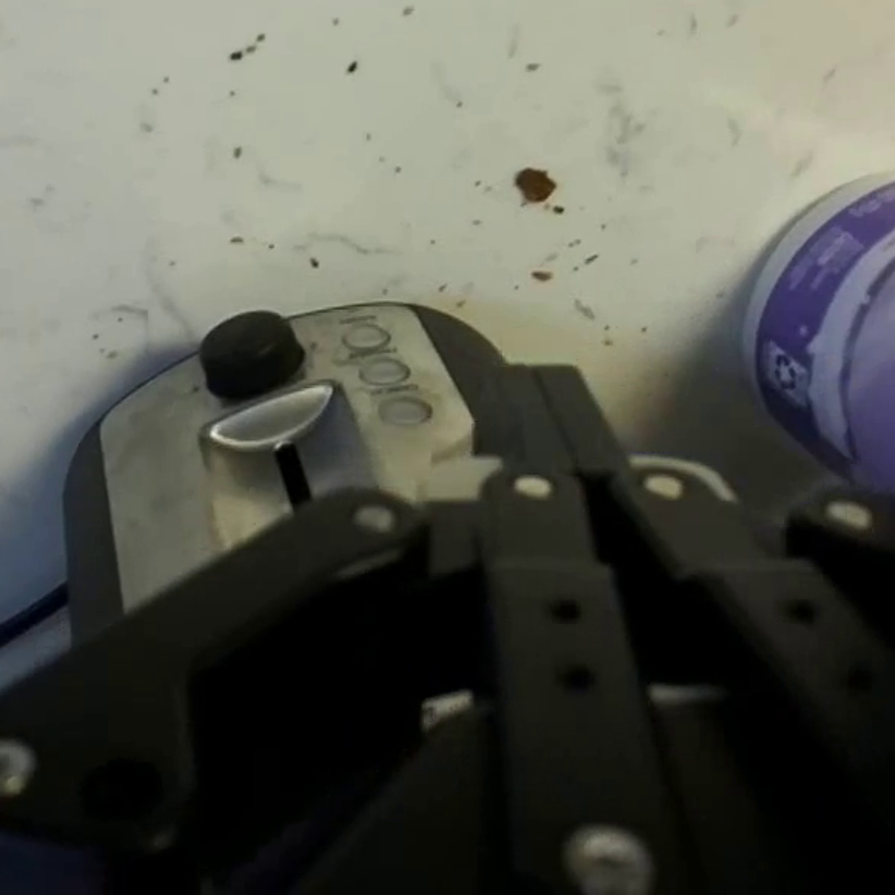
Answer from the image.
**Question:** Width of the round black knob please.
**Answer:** Roughly 1.1 in.

